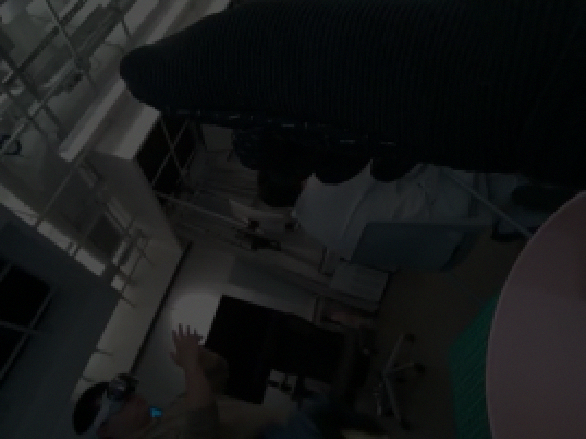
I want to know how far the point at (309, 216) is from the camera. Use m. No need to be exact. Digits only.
1.28

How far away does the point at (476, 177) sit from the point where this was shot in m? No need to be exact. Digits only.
1.08

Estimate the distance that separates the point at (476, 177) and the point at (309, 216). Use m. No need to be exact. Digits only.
0.53

